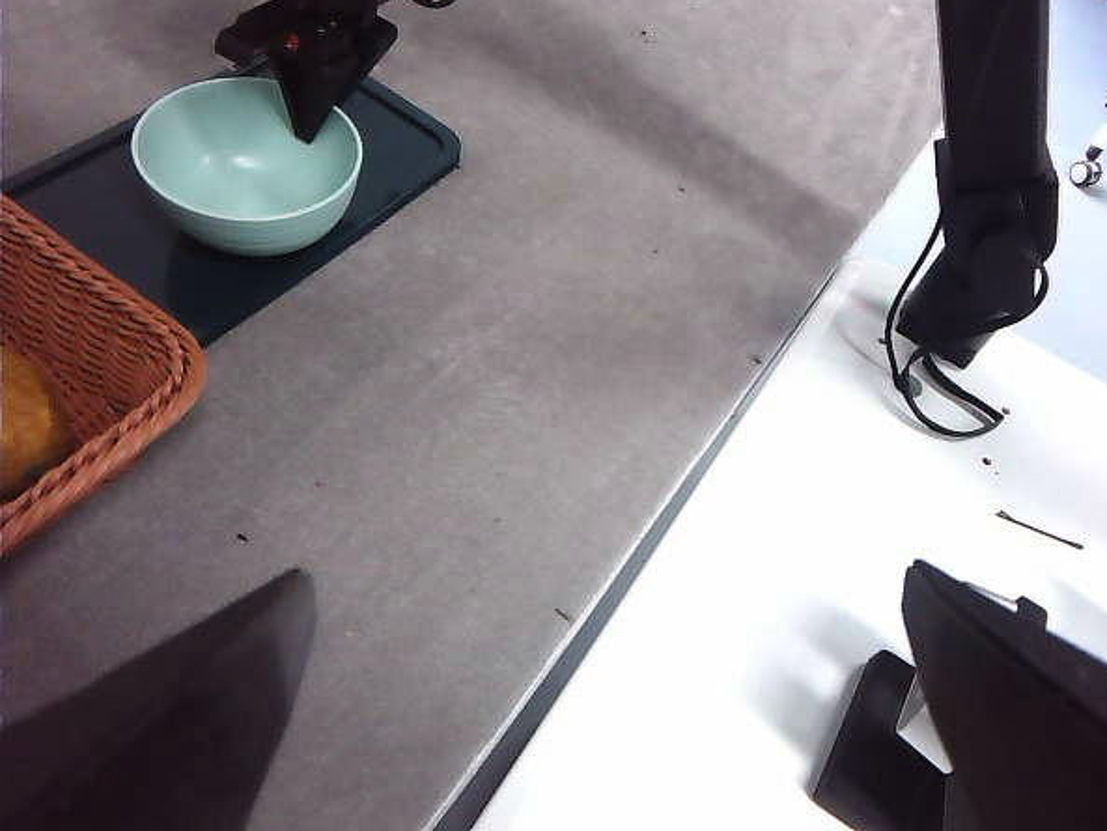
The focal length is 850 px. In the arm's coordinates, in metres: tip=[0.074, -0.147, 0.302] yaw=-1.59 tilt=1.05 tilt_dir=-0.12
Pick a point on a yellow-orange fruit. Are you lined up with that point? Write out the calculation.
Yellow-orange fruit: at (28, 424)
Where the gripper would land if lowered vertically: below the picture
Offset right in the picture ≈ -0.214 m
Offset up in the picture ≈ 0.161 m
Picture right, in the arm's axes = (cos(yaw), sin(yaw)) = (cos(-1.59), sin(-1.59)) = (-0.019, -1.000)
Picture up, in the arm's axes = (-sin(yaw), cos(yaw)) = (1.000, -0.019)
Move = offset right * picture right + offset up * picture up = -0.214 * (-0.019, -1.000) + 0.161 * (1.000, -0.019) = (0.165, 0.211) m
New position = tip + move = (0.074, -0.147) + (0.165, 0.211) = (0.239, 0.064) m
Distance to move = sqrt(0.165^2 + 0.211^2) = 0.268 m
Lined up (within 0.02 m)? 0.268 >= 0.02, so no
